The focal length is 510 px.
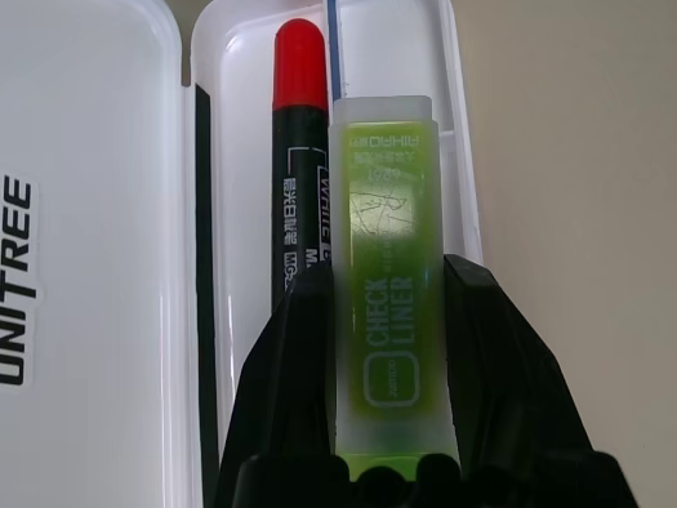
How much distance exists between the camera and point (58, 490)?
0.129m

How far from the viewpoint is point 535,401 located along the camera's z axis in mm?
74

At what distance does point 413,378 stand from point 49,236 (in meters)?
0.104

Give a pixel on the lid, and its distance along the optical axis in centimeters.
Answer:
(54,204), 14.0 centimeters

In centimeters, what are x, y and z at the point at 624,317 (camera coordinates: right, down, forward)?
(7.8, 1.8, 13.7)

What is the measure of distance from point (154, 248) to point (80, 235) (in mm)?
21

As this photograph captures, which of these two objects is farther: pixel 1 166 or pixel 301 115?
pixel 301 115

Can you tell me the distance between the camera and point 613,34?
150mm

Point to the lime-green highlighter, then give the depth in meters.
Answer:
(382, 217), 0.106 meters

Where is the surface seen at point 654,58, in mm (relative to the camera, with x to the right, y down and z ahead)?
(92, -57, 146)

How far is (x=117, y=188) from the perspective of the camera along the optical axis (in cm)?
15.4

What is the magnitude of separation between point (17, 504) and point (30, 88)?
10.7cm

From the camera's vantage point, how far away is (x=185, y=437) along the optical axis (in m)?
0.151

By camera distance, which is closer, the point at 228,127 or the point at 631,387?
the point at 631,387

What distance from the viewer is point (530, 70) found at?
0.155m

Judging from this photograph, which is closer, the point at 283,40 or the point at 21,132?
the point at 21,132

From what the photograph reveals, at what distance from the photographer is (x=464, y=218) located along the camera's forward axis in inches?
5.87

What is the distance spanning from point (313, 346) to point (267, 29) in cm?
13.0

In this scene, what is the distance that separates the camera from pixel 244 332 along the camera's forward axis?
6.26 inches
